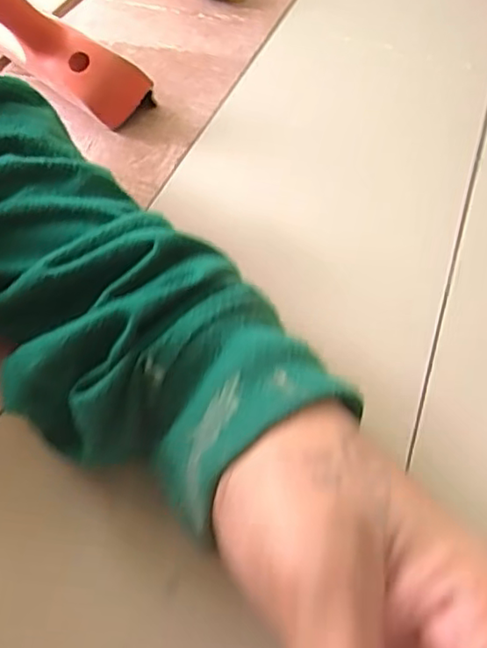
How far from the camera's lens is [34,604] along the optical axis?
0.21 meters

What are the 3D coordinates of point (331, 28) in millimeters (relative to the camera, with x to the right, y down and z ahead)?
(60, -204, 396)

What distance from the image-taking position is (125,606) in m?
0.20

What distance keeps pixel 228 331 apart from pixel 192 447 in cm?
3.6

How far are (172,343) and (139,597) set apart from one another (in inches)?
3.24

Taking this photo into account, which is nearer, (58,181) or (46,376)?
(46,376)

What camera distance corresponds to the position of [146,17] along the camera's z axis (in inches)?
16.57

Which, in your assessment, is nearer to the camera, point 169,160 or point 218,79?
point 169,160

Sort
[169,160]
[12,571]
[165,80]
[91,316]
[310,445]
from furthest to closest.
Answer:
[165,80], [169,160], [12,571], [91,316], [310,445]

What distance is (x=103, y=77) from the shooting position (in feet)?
1.07

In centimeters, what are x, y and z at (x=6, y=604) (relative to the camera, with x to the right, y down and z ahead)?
(-7.4, 8.6, 20.7)

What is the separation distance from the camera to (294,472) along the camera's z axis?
0.501ft

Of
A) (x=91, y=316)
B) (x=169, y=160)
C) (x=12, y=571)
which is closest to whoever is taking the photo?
(x=91, y=316)

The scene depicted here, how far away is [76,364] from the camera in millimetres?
192

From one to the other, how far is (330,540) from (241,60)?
0.32 metres

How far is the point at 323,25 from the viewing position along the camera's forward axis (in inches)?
15.76

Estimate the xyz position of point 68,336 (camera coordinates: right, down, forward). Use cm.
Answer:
(-5.4, 0.3, 19.2)

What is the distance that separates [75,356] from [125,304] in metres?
0.02

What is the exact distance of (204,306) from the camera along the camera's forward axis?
18.9cm

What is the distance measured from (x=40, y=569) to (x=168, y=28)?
34.8 centimetres

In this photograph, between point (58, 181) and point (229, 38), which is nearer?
point (58, 181)

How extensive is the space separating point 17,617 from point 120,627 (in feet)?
0.11

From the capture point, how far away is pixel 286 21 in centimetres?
40.4
